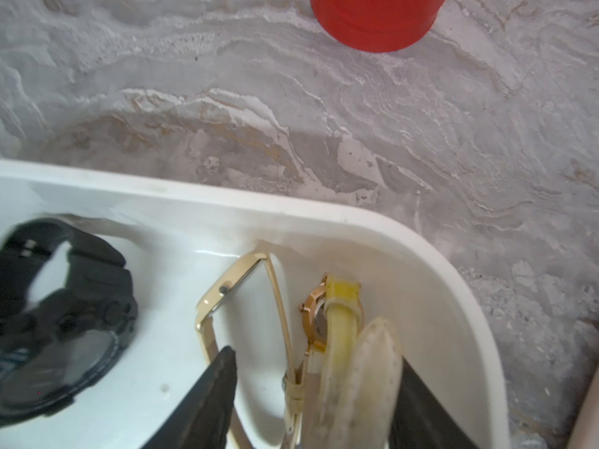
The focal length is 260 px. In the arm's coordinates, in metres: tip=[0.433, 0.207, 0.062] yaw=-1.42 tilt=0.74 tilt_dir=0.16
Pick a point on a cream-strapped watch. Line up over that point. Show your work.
Cream-strapped watch: at (356, 366)
Spot straight below the gripper: (312, 344)
Error right in the image: about 0.012 m
Error up in the image: about 0.005 m (measured parallel to the ground, though from here the point appears below the landing spot)
Image right, in the arm's axes = (cos(yaw), sin(yaw)) = (cos(-1.42), sin(-1.42)) = (0.150, -0.989)
Image up, in the arm's axes = (-sin(yaw), cos(yaw)) = (0.989, 0.150)
Move = error right * image right + error up * image up = 0.012 * (0.150, -0.989) + 0.005 * (0.989, 0.150) = (0.007, -0.011) m
Goal = tip + move = (0.433, 0.207) + (0.007, -0.011) = (0.440, 0.196) m
Length of the move = sqrt(0.007^2 + (-0.011)^2) = 0.013 m
Lined up before the move (within 0.02 m)? 0.013 < 0.02, so yes
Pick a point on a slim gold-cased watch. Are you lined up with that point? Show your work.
Slim gold-cased watch: at (234, 275)
Spot straight below the gripper: (312, 344)
Error right in the image: about -0.037 m
Error up in the image: about 0.029 m
Image right, in the arm's axes = (cos(yaw), sin(yaw)) = (cos(-1.42), sin(-1.42)) = (0.150, -0.989)
Image up, in the arm's axes = (-sin(yaw), cos(yaw)) = (0.989, 0.150)
Move = error right * image right + error up * image up = -0.037 * (0.150, -0.989) + 0.029 * (0.989, 0.150) = (0.023, 0.041) m
Goal = tip + move = (0.433, 0.207) + (0.023, 0.041) = (0.456, 0.248) m
Length of the move = sqrt(0.023^2 + 0.041^2) = 0.047 m
Lined up (within 0.02 m)? 0.047 >= 0.02, so no
